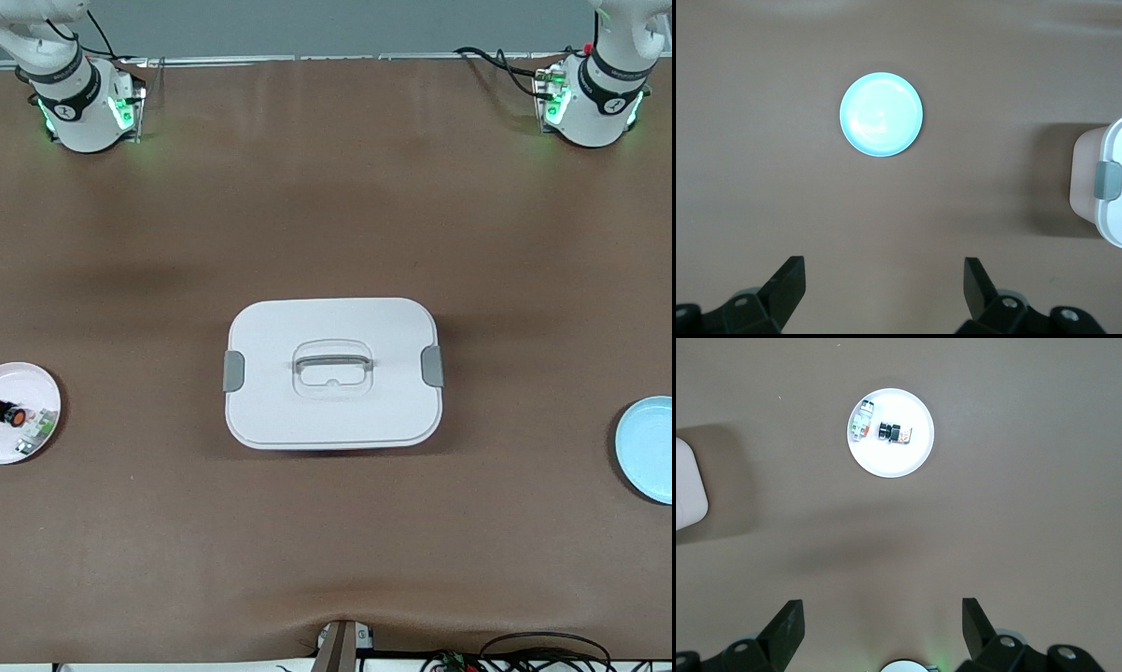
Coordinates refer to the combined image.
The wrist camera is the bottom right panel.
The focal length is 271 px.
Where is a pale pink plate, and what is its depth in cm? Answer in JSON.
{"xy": [892, 465], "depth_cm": 59.8}
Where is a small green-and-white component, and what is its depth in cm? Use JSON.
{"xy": [861, 421], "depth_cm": 55.1}
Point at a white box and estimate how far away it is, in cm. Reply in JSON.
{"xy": [686, 495], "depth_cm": 54.9}
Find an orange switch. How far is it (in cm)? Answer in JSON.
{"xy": [894, 432], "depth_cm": 57.2}
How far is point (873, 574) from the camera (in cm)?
65.1
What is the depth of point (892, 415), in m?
0.580
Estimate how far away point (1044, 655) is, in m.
0.103
